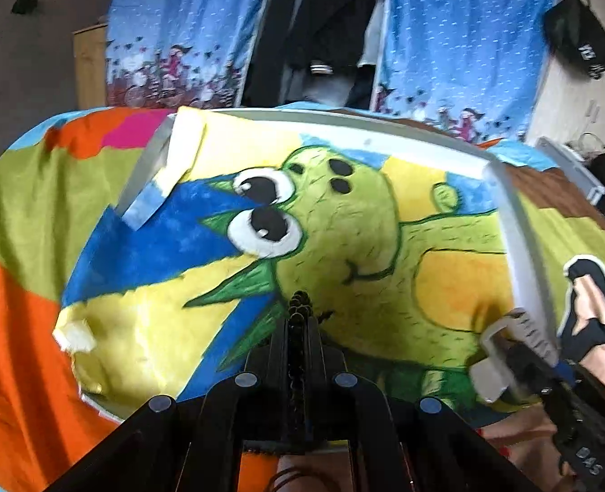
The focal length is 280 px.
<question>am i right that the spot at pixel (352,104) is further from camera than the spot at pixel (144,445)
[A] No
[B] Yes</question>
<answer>[B] Yes</answer>
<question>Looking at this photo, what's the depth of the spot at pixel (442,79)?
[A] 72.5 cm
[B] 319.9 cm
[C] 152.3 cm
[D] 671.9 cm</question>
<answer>[A] 72.5 cm</answer>
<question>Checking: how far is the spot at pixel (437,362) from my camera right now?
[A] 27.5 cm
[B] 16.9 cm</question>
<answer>[B] 16.9 cm</answer>
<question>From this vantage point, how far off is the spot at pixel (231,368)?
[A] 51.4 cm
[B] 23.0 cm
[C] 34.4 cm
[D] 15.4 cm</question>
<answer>[D] 15.4 cm</answer>
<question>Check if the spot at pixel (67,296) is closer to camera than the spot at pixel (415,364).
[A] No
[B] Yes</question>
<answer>[B] Yes</answer>
